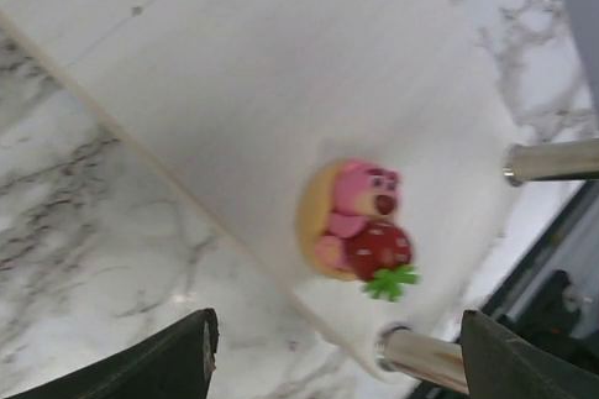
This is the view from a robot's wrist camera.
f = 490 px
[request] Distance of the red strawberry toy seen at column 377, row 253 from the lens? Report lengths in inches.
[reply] About 8.5 in from the camera.
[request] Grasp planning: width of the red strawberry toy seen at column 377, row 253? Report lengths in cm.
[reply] roughly 2.8 cm
